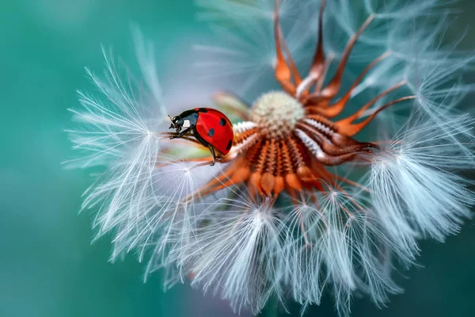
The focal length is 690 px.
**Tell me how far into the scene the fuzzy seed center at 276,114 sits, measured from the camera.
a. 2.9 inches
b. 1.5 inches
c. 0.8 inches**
a. 2.9 inches

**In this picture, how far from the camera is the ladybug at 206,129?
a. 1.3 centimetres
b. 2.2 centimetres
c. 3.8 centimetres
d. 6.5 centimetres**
d. 6.5 centimetres

